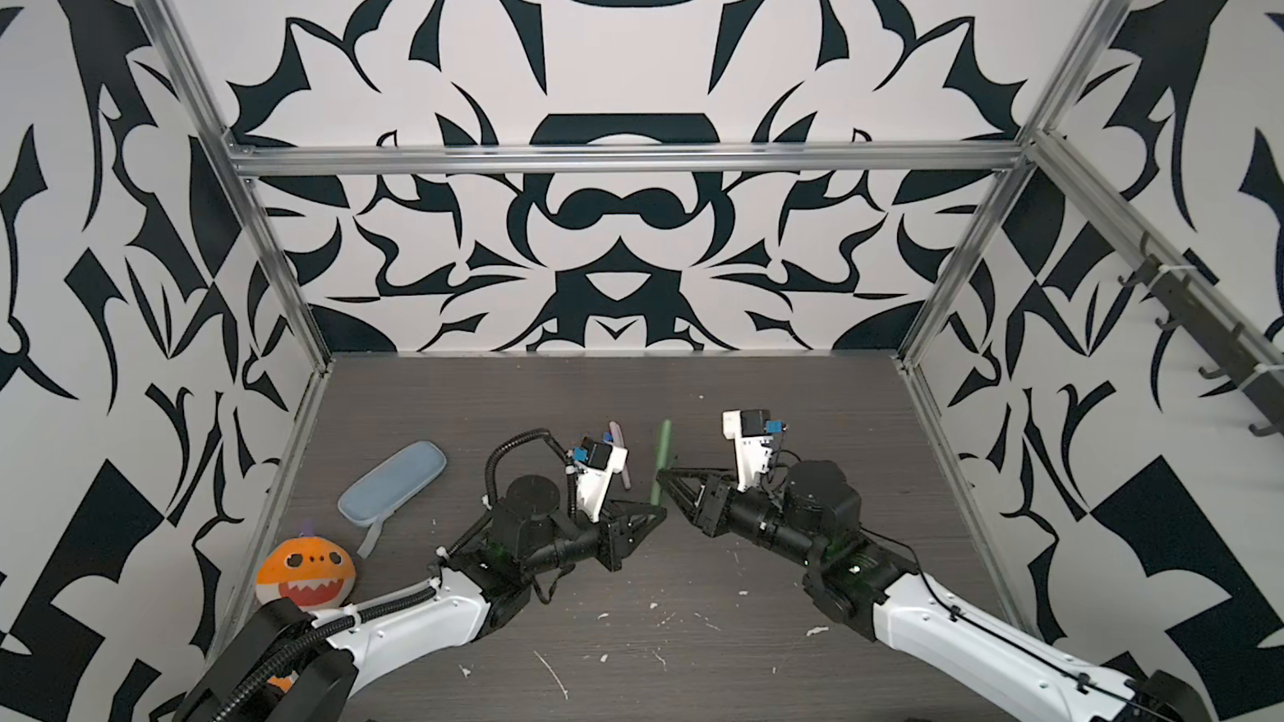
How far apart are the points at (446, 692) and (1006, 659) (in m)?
0.648
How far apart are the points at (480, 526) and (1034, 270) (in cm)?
91.2
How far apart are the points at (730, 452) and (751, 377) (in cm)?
59.2
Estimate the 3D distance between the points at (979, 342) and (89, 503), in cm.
131.9
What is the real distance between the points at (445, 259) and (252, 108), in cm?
35.8
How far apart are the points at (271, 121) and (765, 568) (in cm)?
100.0
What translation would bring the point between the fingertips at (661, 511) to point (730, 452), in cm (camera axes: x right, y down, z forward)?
6.7, -7.8, -8.6
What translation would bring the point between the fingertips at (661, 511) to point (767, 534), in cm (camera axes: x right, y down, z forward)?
10.5, 1.1, -9.8
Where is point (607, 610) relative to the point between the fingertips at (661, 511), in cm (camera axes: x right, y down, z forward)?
-6.4, 16.3, 12.8
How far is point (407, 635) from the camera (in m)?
0.526
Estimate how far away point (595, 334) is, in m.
1.257
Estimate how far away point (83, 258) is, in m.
0.697
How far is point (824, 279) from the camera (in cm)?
117.5
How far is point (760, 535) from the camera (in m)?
0.676
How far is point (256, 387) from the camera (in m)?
1.070
